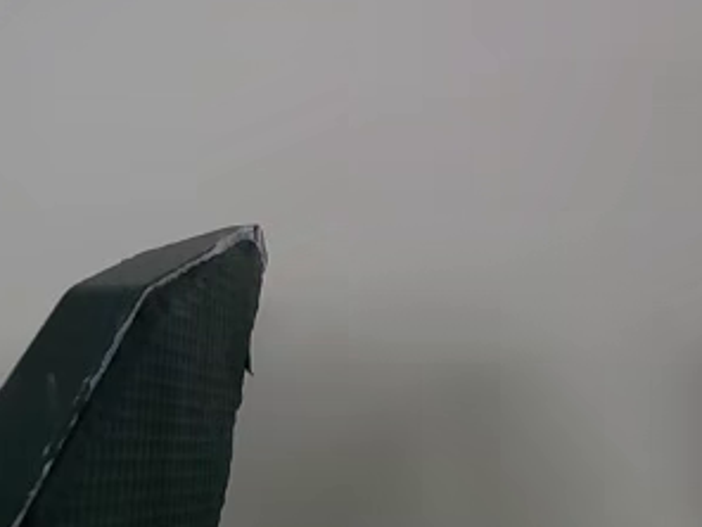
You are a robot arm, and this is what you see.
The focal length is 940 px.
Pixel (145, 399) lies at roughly 7.6 cm from the camera.
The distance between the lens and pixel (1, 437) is 6.7 cm.
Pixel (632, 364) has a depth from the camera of 12.8 cm.
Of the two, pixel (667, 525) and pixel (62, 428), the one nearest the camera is pixel (62, 428).
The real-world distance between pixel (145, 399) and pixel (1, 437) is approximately 1.1 cm.
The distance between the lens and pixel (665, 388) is 12.5 cm.
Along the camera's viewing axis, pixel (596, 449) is 12.1 cm out.
